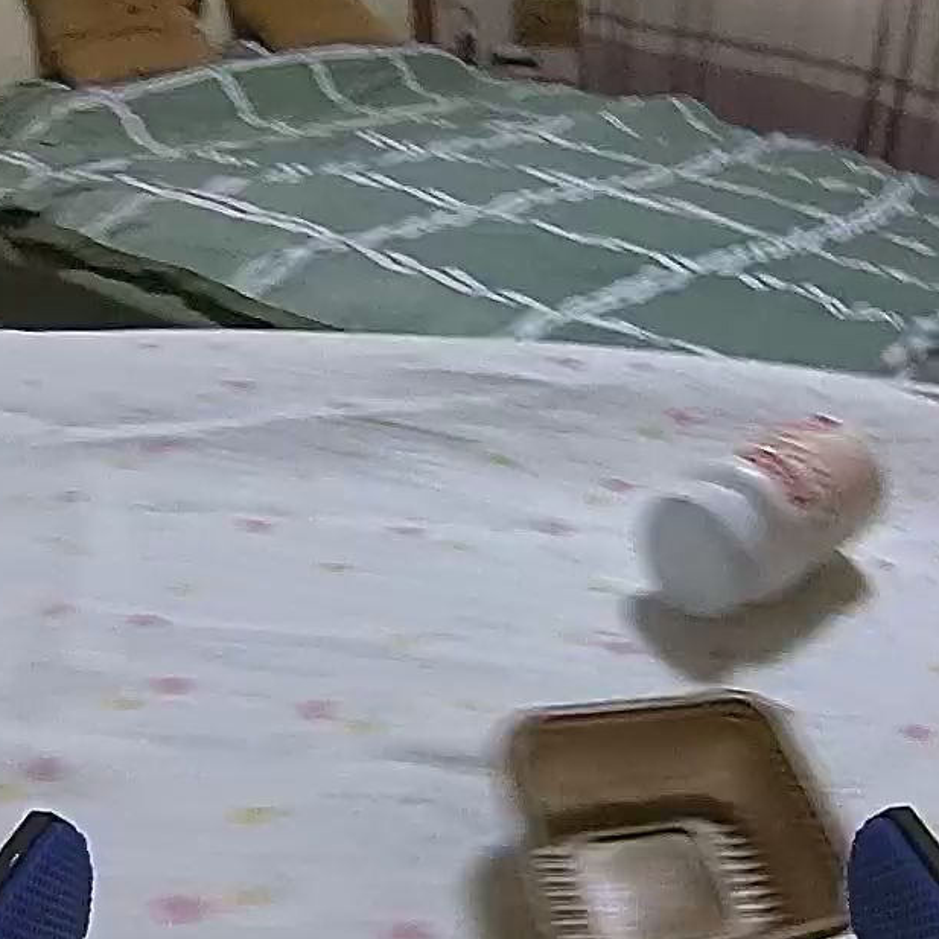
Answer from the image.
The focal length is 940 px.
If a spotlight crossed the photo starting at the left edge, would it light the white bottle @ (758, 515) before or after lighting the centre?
after

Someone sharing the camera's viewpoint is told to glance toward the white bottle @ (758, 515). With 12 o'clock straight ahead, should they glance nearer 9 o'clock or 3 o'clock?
3 o'clock

